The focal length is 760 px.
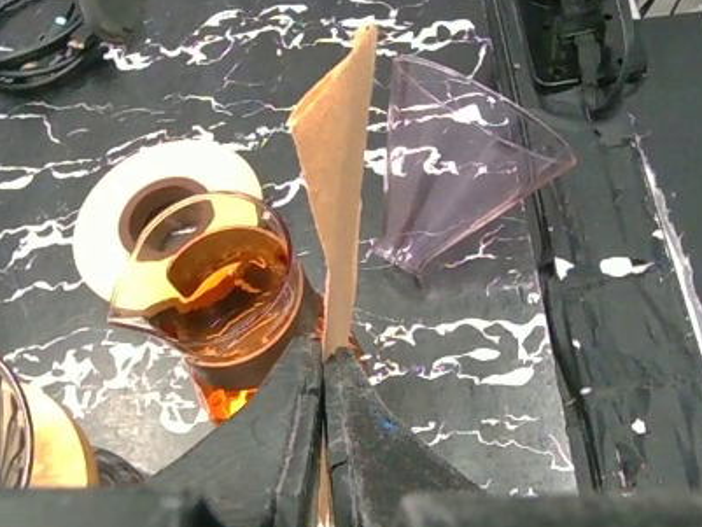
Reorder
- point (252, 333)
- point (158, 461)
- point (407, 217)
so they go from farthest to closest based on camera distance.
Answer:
point (407, 217) → point (158, 461) → point (252, 333)

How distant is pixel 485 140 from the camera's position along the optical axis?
1.533 ft

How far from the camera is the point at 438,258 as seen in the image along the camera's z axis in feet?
1.445

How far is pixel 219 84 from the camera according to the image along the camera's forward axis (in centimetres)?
53.9

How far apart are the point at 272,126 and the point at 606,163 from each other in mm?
216

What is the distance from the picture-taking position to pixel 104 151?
0.526m

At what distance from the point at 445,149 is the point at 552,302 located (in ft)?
0.384

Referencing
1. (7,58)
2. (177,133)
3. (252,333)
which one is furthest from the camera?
(7,58)

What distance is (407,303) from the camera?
1.405 ft

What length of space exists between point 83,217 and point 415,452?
41.6 centimetres

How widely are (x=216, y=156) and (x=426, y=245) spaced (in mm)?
147

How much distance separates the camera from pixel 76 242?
1.503ft

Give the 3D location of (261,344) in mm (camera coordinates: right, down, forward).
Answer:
(-37, 33, 313)

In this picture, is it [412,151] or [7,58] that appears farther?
[7,58]

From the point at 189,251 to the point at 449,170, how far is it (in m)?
0.180

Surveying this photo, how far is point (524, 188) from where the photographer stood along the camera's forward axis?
1.449ft

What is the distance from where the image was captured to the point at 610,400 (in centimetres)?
38.5

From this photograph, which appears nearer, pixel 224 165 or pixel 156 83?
pixel 224 165

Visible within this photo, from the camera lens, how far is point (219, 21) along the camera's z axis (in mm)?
573

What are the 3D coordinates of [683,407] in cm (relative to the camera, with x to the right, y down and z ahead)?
(16.5, 7.1, 37.7)

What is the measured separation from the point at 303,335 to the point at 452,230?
0.136 m

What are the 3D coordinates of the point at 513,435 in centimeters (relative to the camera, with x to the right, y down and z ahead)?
(8.2, 8.6, 38.2)

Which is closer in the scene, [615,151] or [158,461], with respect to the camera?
[158,461]
